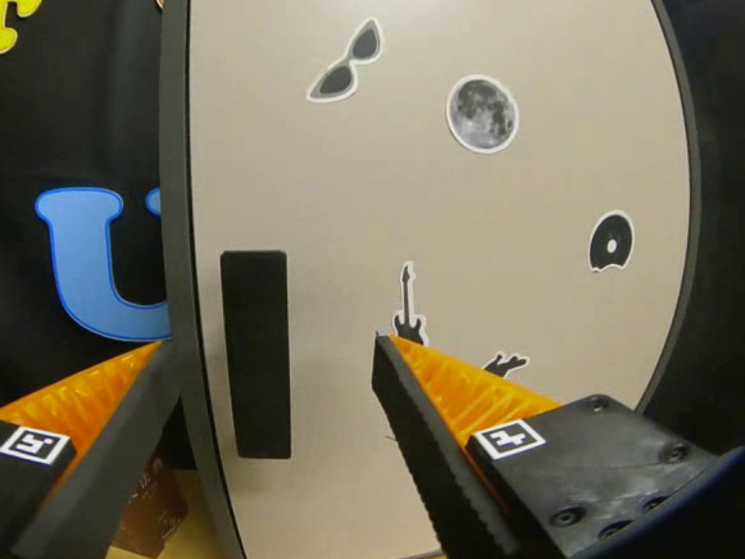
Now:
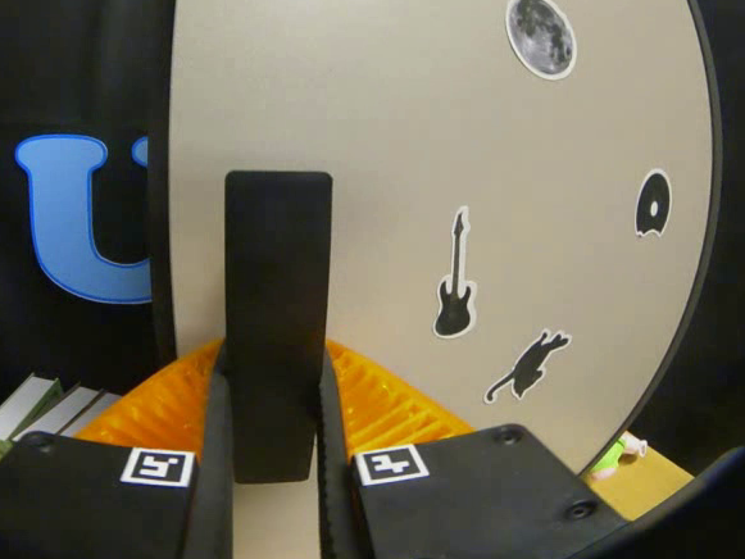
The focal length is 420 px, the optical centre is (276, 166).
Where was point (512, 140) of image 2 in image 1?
[465, 213]
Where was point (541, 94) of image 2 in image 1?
[482, 167]
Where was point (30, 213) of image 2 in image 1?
[52, 261]
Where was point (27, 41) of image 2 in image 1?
[39, 97]
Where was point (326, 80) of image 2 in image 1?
[305, 179]
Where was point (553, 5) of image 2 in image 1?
[496, 83]
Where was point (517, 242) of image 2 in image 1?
[473, 295]
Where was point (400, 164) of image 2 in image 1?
[368, 242]
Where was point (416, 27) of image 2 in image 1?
[379, 127]
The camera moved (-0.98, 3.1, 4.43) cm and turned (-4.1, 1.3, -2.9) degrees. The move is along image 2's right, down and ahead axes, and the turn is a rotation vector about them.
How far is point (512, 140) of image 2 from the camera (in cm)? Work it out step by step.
Same point in image 1: (465, 213)
Lens distortion: too large to triangulate
Estimated depth ≈ 16.2 cm
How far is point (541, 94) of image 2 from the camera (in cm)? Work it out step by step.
Same point in image 1: (482, 167)
Lens distortion: too large to triangulate
Estimated depth ≈ 16.2 cm
